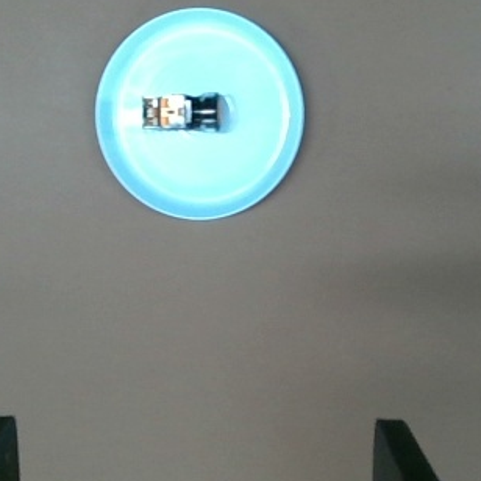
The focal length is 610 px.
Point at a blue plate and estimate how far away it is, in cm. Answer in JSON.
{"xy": [189, 52], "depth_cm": 54.1}
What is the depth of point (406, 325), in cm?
56.2
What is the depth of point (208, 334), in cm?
58.3
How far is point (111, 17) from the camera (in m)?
0.552
